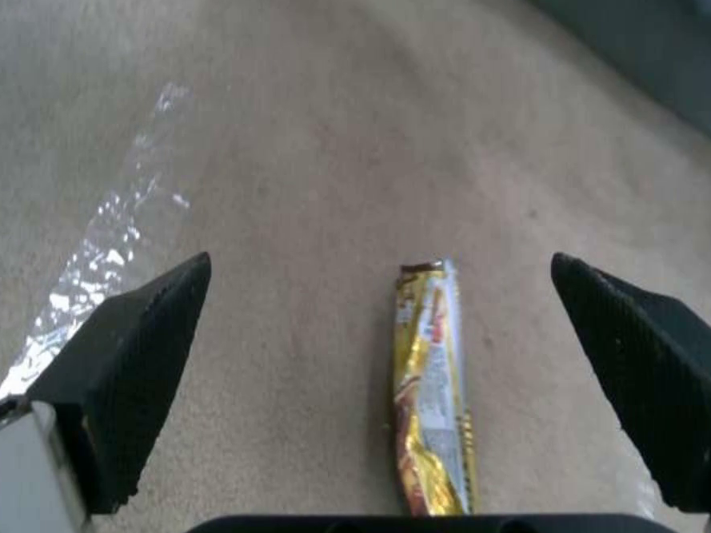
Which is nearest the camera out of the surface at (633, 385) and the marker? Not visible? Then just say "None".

None

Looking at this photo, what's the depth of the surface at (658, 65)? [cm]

Maybe 54.9 cm.

